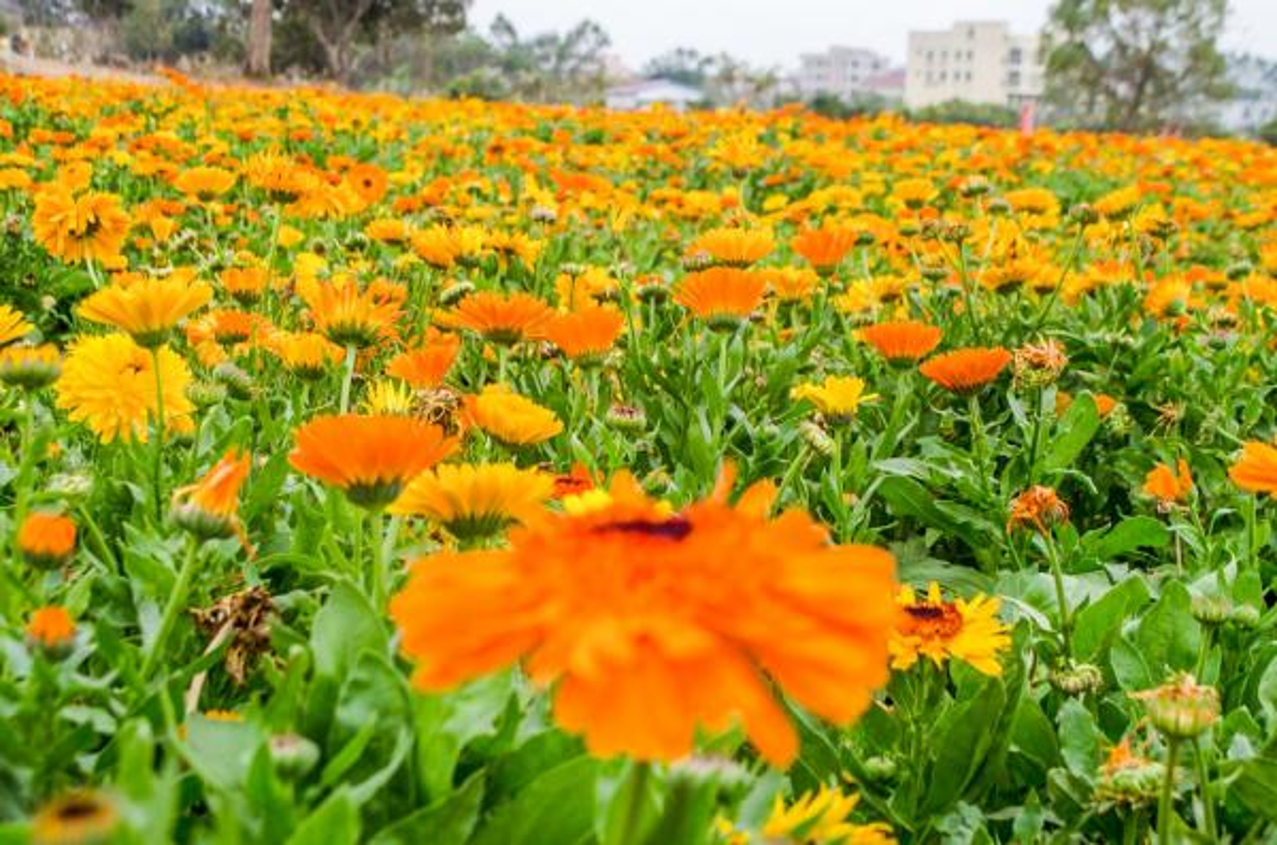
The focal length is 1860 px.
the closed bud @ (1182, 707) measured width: 2.6 centimeters
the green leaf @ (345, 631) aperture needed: 2.3 centimeters
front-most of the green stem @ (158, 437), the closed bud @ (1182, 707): the closed bud
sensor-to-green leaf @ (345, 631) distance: 56.4 centimeters
